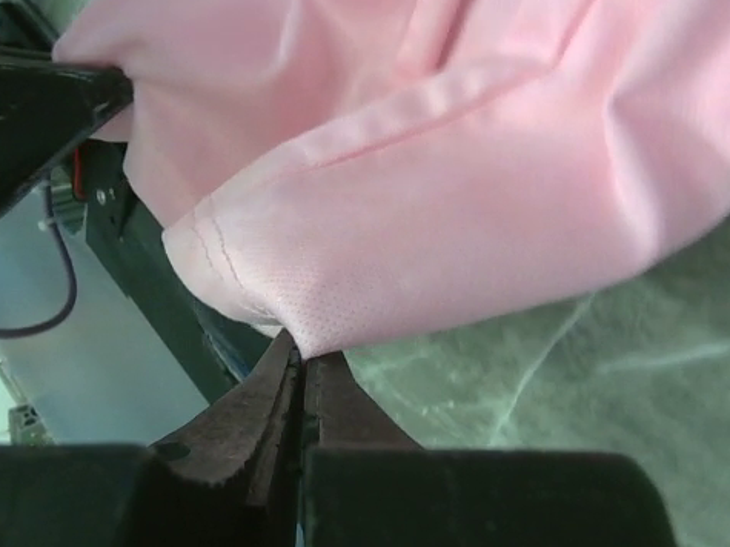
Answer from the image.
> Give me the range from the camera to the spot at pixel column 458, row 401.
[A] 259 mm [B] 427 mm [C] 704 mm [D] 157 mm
[A] 259 mm
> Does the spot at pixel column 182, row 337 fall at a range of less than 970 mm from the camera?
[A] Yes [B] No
[A] Yes
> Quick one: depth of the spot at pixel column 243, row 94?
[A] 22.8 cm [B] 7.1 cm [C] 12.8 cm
[A] 22.8 cm
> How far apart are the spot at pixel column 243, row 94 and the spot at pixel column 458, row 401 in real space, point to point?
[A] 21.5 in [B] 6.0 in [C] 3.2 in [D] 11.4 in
[B] 6.0 in
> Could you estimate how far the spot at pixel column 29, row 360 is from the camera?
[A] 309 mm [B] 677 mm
[B] 677 mm
